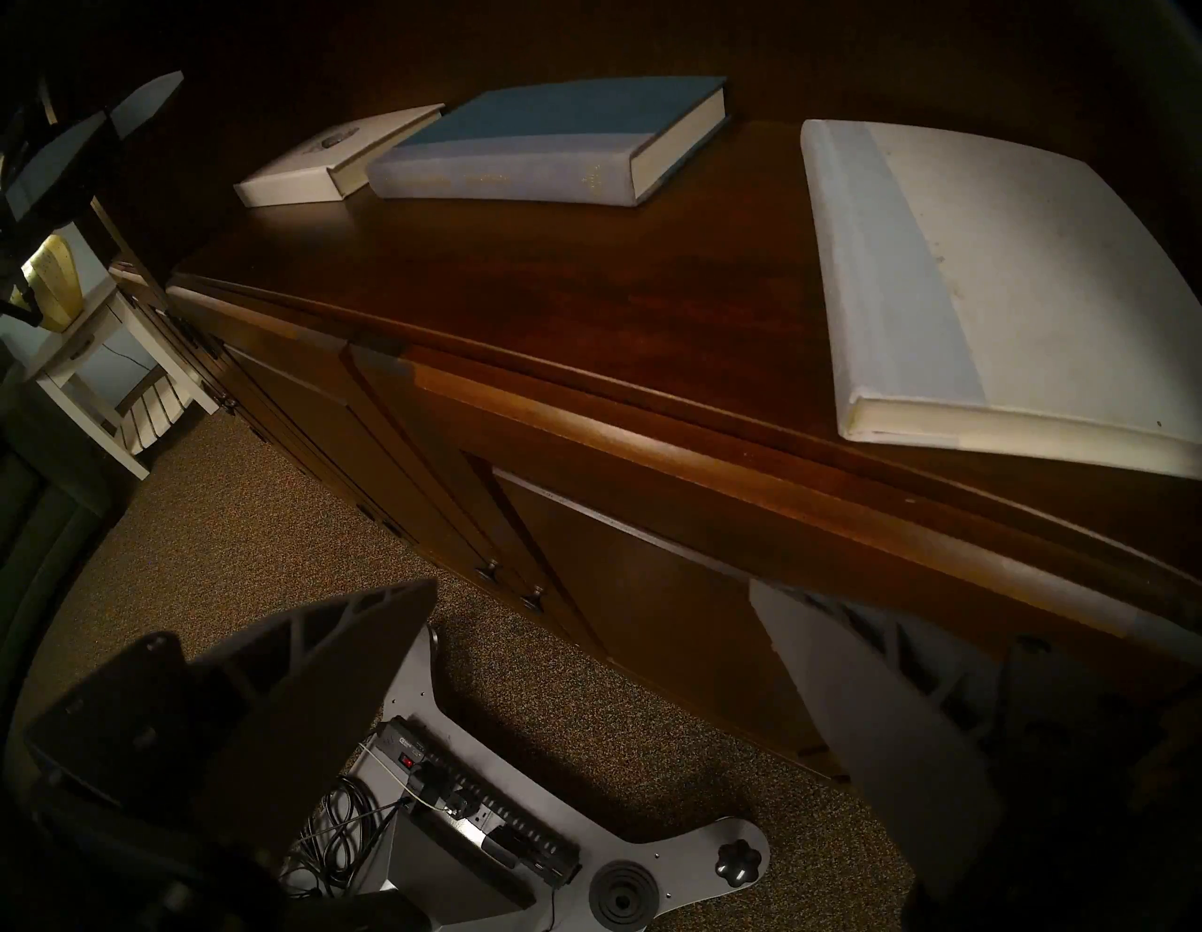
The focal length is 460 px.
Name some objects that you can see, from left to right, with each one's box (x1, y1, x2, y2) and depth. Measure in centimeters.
1. wooden cabinet: [172, 292, 488, 575], 32.7 cm
2. white book: [235, 104, 442, 207], 36.3 cm
3. wooden cabinet: [351, 347, 604, 658], 46.5 cm
4. blue book: [367, 77, 727, 206], 23.9 cm
5. black power strip: [375, 717, 580, 889], 57.6 cm
6. wooden cabinet: [498, 473, 825, 763], 31.0 cm

